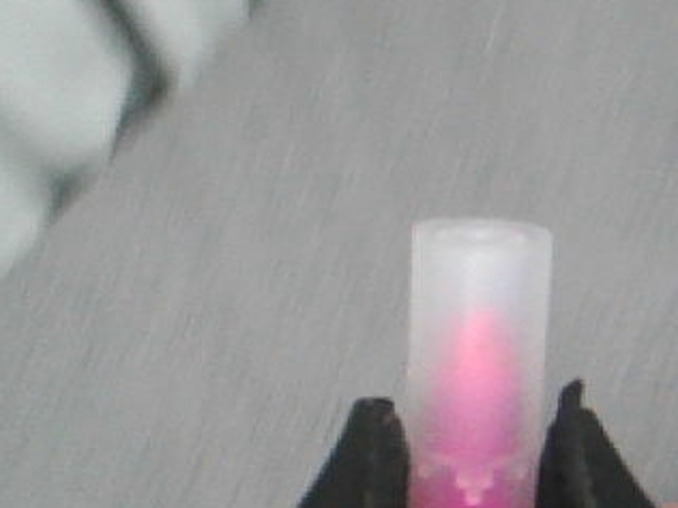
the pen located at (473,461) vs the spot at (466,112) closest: the pen located at (473,461)
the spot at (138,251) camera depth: 55.9 centimetres
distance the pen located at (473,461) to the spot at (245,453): 36.2 centimetres
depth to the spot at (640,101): 53.9 centimetres
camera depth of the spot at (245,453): 45.9 centimetres
